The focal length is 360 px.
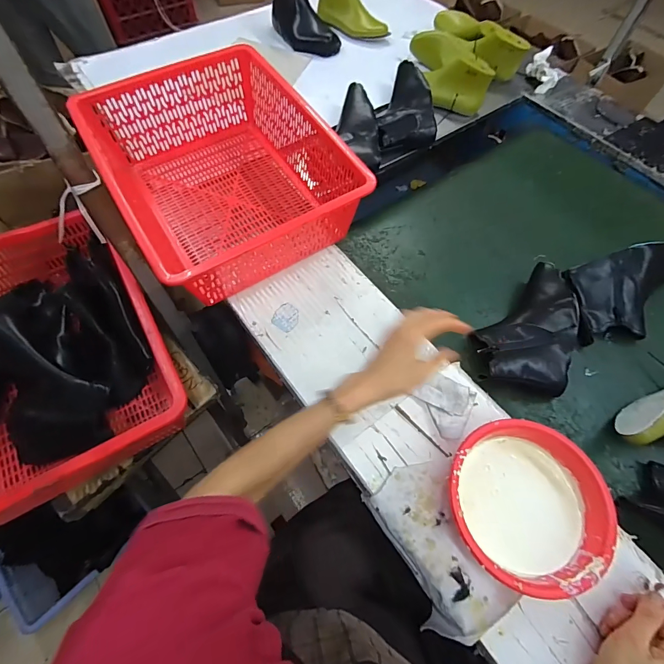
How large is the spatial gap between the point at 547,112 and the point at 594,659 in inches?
46.03

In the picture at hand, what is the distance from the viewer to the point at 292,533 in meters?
0.538

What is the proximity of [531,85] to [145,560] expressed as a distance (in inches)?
52.30

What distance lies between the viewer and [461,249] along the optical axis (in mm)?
783

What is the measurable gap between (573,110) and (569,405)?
0.870 meters

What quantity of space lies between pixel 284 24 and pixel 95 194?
3.024 ft

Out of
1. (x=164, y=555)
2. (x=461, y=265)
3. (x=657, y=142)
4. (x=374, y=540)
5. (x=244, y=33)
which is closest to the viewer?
(x=164, y=555)

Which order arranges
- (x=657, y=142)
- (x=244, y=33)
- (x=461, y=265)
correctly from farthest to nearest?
(x=244, y=33), (x=657, y=142), (x=461, y=265)

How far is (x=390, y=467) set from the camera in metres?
0.523

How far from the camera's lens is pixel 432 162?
1.393 metres

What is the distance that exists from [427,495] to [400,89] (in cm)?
91.9

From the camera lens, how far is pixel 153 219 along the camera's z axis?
0.712 m

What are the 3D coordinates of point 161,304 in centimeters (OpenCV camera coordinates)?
(-30.7, -5.0, 64.9)

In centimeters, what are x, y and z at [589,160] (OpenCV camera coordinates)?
(66.2, -44.0, 92.9)

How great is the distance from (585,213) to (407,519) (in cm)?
92.5

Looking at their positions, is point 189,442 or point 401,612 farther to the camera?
point 189,442

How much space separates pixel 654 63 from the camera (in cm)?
191.3

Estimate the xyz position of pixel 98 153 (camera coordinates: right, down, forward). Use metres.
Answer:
(-0.387, -0.297, 0.601)

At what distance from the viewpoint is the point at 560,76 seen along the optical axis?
106.0cm

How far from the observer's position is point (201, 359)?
2.802 ft

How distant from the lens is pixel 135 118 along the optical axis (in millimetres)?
723

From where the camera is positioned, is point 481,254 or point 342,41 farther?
point 342,41
